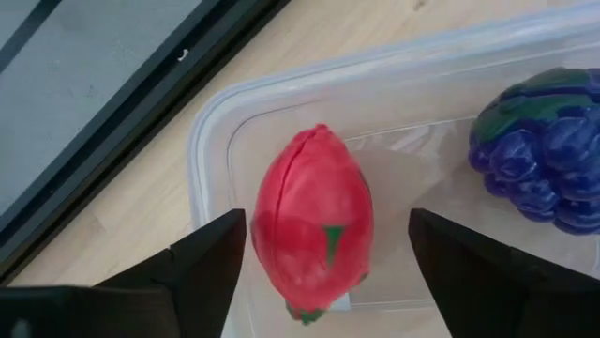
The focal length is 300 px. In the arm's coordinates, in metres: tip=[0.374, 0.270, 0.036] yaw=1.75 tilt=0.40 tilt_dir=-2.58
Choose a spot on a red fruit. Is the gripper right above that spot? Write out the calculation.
Red fruit: at (314, 221)
Where the gripper would land: (330, 224)
Offset right in the picture ≈ -0.004 m
Offset up in the picture ≈ 0.003 m
Picture right, in the arm's axes = (cos(yaw), sin(yaw)) = (cos(1.75), sin(1.75)) = (-0.178, 0.984)
Picture up, in the arm's axes = (-sin(yaw), cos(yaw)) = (-0.984, -0.178)
Move = offset right × picture right + offset up × picture up = -0.004 × (-0.178, 0.984) + 0.003 × (-0.984, -0.178) = (-0.002, -0.004) m
New position = tip + move = (0.374, 0.270) + (-0.002, -0.004) = (0.372, 0.266) m
Distance to move = √((-0.002)² + (-0.004)²) = 0.004 m
Lined up (within 0.02 m)? 0.004 < 0.02, so yes
